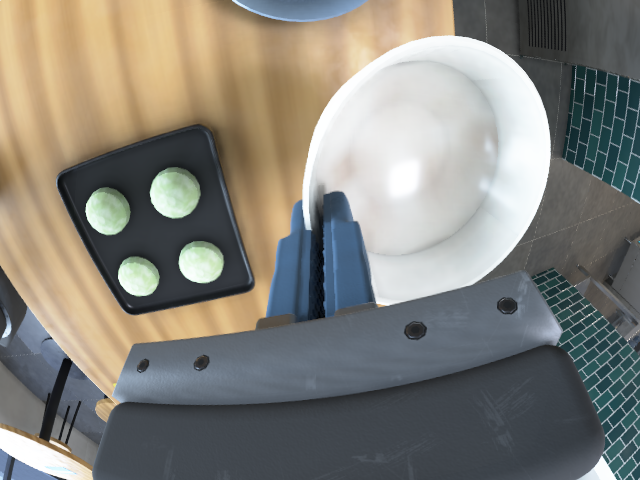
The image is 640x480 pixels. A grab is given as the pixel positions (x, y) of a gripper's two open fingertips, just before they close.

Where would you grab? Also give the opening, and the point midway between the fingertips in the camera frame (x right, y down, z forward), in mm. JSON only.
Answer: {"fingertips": [[88, 184], [135, 226]], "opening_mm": 69, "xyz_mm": [-214, -35, 272]}

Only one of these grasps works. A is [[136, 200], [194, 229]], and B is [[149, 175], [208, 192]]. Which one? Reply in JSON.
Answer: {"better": "B", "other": "slips"}

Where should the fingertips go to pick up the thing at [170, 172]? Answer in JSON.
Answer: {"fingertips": [[146, 173], [207, 203]]}

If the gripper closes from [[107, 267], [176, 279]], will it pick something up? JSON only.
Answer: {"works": true}

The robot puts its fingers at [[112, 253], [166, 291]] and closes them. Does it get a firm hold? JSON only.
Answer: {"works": true}

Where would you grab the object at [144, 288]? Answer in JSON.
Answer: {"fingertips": [[114, 257], [167, 281]]}

